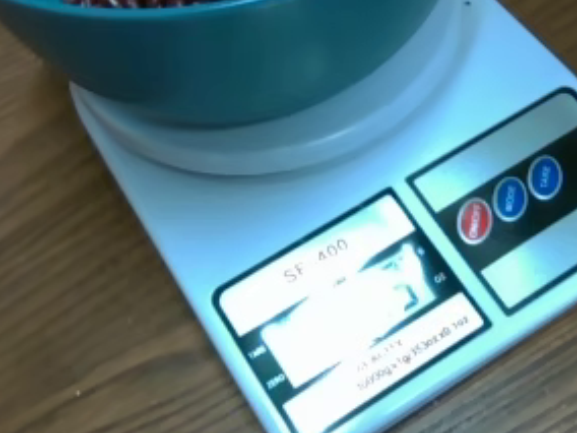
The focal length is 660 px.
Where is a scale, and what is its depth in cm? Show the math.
Pixel: (389, 226)
Opposite edges: (181, 288), (557, 61)
Size in the image = √((557 − 181)² + (288 − 61)²) = 439 px
True size ≈ 15.0 cm
Distance = focal length × true size / size in the image = 660 × 15.0 / 439 = 22.6 cm
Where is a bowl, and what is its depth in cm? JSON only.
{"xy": [236, 62], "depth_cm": 15.9}
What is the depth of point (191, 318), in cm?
22.5
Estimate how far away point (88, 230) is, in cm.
24.1
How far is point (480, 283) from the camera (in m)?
0.206
